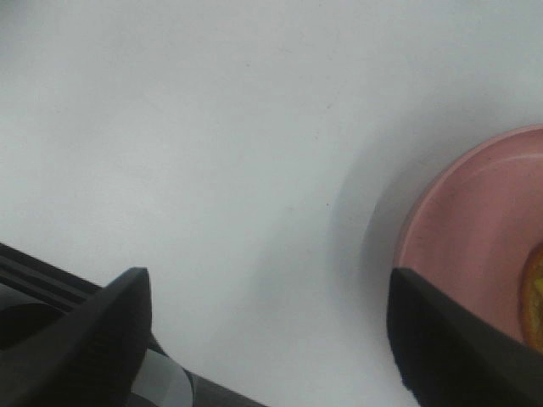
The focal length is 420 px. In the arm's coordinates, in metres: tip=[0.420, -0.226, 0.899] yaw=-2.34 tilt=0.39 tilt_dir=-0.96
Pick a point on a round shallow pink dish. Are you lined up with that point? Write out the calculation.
Round shallow pink dish: at (476, 229)
Where the gripper would land: (247, 241)
Gap right in the image ≈ 0.144 m
Gap up in the image ≈ 0.008 m
Image right, in the arm's axes = (cos(yaw), sin(yaw)) = (cos(-2.34), sin(-2.34)) = (-0.696, -0.718)
Image up, in the arm's axes = (-sin(yaw), cos(yaw)) = (0.718, -0.696)
Move = gap right × image right + gap up × image up = 0.144 × (-0.696, -0.718) + 0.008 × (0.718, -0.696) = (-0.094, -0.109) m
New position = tip + move = (0.420, -0.226) + (-0.094, -0.109) = (0.326, -0.335) m
Length of the move = √((-0.094)² + (-0.109)²) = 0.144 m
Lined up (within 0.02 m)? 0.144 ≥ 0.02, so no
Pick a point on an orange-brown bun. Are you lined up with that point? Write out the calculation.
Orange-brown bun: at (534, 297)
Where the gripper would land: (247, 241)
Gap right in the image ≈ 0.161 m
Gap up in the image ≈ -0.028 m
Image right, in the arm's axes = (cos(yaw), sin(yaw)) = (cos(-2.34), sin(-2.34)) = (-0.696, -0.718)
Image up, in the arm's axes = (-sin(yaw), cos(yaw)) = (0.718, -0.696)
Move = gap right × image right + gap up × image up = 0.161 × (-0.696, -0.718) + (-0.028) × (0.718, -0.696) = (-0.132, -0.096) m
New position = tip + move = (0.420, -0.226) + (-0.132, -0.096) = (0.288, -0.322) m
Length of the move = √((-0.132)² + (-0.096)²) = 0.163 m
Lined up (within 0.02 m)? 0.163 ≥ 0.02, so no
